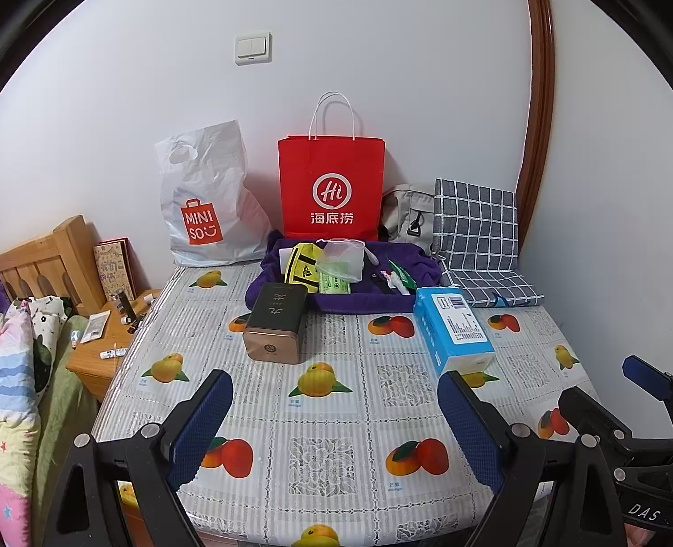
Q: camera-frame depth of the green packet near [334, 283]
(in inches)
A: 19.8
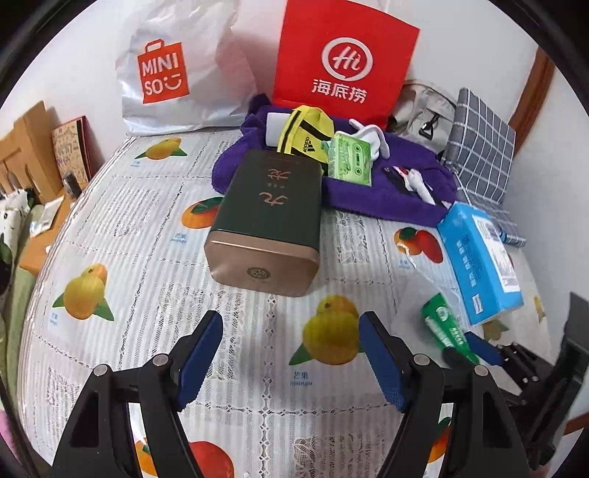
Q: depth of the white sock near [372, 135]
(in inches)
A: 11.5
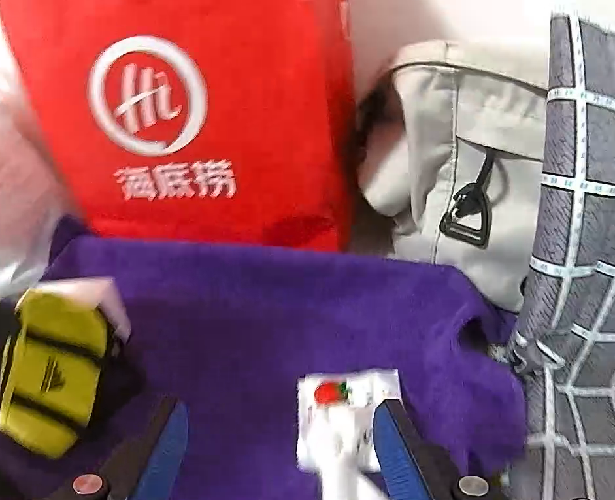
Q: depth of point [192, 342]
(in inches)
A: 10.7
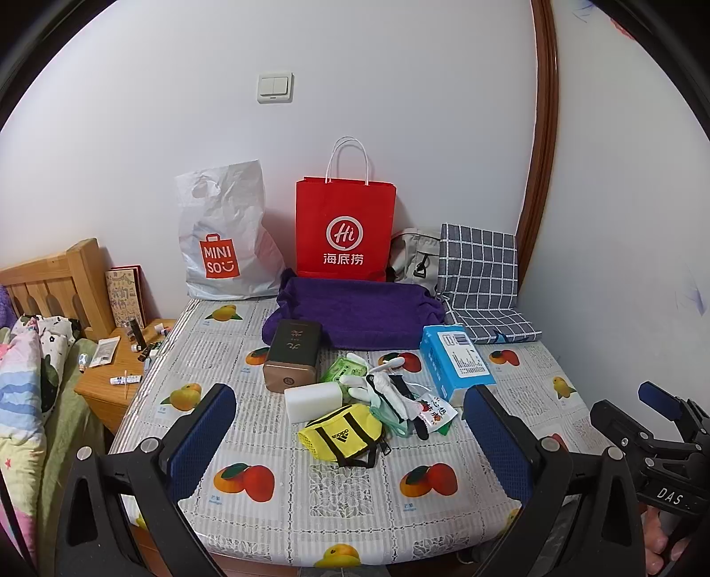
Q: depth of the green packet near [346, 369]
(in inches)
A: 17.6
